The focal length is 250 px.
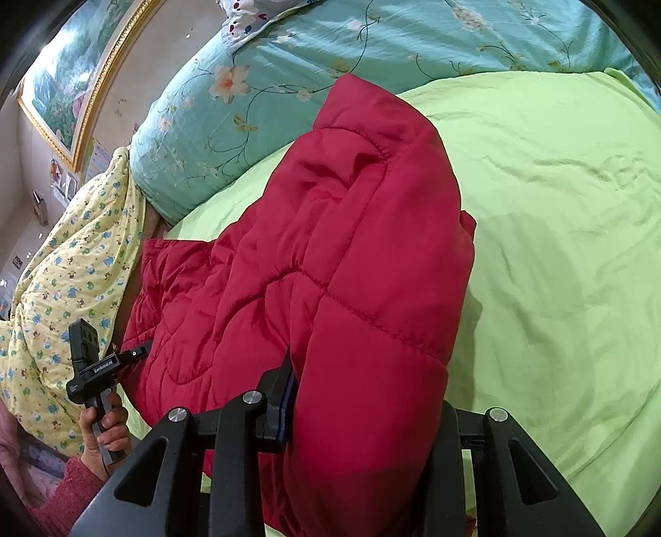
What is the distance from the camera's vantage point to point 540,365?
0.121 metres

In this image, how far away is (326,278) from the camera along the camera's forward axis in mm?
86

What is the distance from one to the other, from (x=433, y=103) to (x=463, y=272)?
428 mm

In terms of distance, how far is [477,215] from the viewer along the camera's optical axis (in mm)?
217

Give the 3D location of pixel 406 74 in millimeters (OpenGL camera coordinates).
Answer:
(141, 408, -357)

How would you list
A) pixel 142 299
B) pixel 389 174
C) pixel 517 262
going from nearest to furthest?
pixel 389 174, pixel 517 262, pixel 142 299

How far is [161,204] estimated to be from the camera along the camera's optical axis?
0.709m

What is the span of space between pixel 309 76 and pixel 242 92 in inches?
6.01

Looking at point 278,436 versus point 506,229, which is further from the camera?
point 506,229

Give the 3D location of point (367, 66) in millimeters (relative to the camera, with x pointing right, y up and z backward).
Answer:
(66, 421, -358)

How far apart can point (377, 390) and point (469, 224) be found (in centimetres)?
12.0

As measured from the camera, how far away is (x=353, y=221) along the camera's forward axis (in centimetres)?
8.9

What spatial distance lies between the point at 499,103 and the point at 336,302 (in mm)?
434

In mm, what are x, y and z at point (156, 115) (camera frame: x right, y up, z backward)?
(-505, 477, -471)

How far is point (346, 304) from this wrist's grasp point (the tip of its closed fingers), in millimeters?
60

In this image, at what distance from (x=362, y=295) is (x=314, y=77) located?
0.527 m

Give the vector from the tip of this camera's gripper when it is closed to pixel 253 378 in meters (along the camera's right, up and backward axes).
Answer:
(-0.048, -0.019, -0.005)

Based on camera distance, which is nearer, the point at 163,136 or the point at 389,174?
the point at 389,174

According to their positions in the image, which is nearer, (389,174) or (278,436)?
(278,436)

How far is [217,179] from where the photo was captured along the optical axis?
619 mm

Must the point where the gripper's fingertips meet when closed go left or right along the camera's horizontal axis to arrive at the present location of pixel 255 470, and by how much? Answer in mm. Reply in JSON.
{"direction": "left", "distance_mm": 21}

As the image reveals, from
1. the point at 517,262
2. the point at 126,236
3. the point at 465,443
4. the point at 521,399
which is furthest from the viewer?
the point at 126,236

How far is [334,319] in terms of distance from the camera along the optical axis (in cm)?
7.8

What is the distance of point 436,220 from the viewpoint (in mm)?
79

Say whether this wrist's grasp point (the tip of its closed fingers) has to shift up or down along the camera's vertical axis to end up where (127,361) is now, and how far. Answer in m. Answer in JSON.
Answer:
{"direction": "down", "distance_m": 0.071}

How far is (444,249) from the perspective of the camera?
0.246 feet

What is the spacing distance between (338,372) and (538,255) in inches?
7.82
